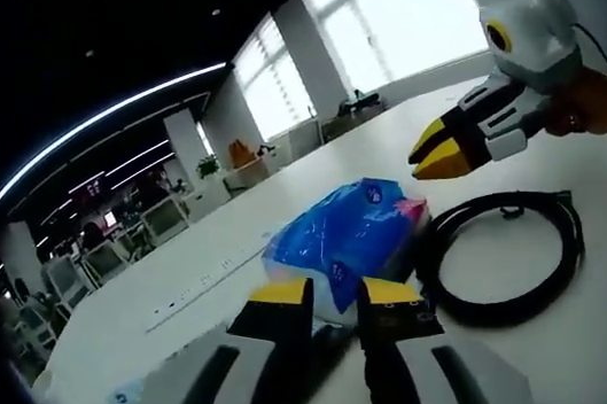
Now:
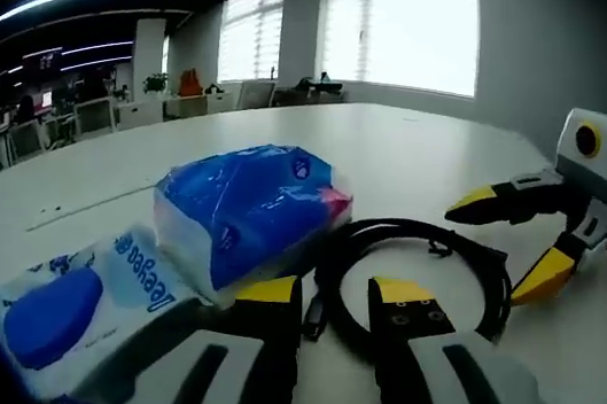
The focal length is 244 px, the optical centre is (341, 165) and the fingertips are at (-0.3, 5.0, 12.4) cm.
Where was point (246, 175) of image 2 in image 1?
[333, 218]
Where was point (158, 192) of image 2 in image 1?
[267, 259]
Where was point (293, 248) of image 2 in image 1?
[391, 260]
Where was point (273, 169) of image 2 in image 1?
[352, 204]
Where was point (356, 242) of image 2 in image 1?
[442, 234]
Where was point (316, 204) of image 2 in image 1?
[398, 218]
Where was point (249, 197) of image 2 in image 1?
[343, 234]
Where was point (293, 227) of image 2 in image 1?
[385, 244]
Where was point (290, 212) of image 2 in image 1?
[380, 233]
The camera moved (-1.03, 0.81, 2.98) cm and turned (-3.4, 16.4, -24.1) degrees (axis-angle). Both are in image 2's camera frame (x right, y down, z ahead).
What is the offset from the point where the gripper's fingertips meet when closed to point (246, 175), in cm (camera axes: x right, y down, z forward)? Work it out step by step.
Match in image 1: (333, 218)
Lens distortion: small
With the camera's turn undone = (333, 218) rotated by (3.4, -16.4, 24.1) degrees = (243, 183)
Shift in y = 183 - 175 = 8 px, too small to triangulate
Depth ~ 14.9 cm
Right of the camera ~ -6.2 cm
Down from the camera ~ 0.6 cm
Offset = (right, down, depth) - fingertips = (-6.2, 0.6, 14.9) - (-0.3, 5.0, 12.4) = (-5.9, -4.4, 2.5) cm
Is that point where the fingertips would close? no
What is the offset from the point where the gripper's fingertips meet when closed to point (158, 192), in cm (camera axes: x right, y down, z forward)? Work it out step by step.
Match in image 1: (267, 259)
Lens distortion: too large to triangulate
Depth ~ 13.5 cm
Right of the camera ~ -12.8 cm
Down from the camera ~ 1.9 cm
Offset = (right, down, depth) - fingertips = (-12.8, 1.9, 13.5) - (-0.3, 5.0, 12.4) = (-12.5, -3.1, 1.1) cm
Is that point where the fingertips would close? no
